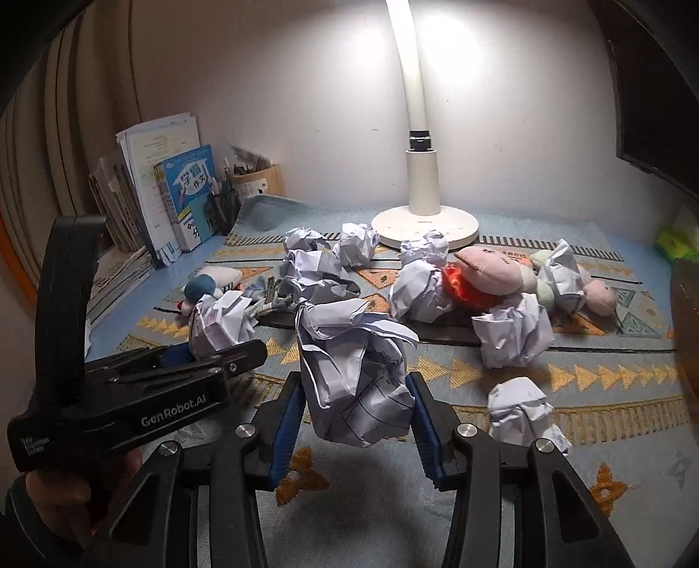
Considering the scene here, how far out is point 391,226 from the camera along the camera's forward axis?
35.5 centimetres

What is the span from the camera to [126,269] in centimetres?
37.9

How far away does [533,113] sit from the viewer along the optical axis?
264mm

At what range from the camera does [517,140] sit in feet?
1.001

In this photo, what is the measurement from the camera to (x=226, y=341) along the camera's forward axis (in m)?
0.162

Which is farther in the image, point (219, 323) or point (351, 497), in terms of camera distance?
point (219, 323)

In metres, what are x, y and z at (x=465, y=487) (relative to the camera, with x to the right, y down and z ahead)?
(0.029, 0.045, 0.053)

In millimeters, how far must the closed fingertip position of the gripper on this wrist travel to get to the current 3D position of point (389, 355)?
32

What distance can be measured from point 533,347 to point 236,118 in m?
0.608

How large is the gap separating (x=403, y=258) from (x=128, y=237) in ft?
1.847

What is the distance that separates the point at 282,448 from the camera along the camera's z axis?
0.251 ft

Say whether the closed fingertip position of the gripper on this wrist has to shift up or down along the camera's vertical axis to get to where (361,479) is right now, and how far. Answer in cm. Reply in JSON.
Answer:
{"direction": "down", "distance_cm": 5.8}

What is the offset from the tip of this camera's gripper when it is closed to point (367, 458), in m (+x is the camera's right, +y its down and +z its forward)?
(0.008, 0.050, 0.011)

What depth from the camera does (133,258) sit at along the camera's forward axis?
0.389m

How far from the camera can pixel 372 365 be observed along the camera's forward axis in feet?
0.354

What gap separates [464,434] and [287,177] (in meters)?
0.520

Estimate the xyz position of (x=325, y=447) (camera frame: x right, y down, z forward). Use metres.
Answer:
(-0.017, 0.083, 0.149)

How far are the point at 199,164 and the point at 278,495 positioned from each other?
0.593 metres

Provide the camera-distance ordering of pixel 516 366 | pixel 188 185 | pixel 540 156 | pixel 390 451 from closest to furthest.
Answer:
pixel 390 451
pixel 516 366
pixel 540 156
pixel 188 185

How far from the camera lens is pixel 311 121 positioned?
390mm

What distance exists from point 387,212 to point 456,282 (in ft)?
0.830

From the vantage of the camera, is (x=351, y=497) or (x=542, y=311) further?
(x=542, y=311)

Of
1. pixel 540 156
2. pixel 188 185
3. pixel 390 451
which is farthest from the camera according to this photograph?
pixel 188 185

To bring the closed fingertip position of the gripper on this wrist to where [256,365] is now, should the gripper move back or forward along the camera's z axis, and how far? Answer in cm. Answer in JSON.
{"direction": "forward", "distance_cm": 3.8}

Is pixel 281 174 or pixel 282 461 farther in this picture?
pixel 281 174

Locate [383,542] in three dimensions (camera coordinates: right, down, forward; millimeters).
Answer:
(16, 118, 99)

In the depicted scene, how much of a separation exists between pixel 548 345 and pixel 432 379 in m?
0.086
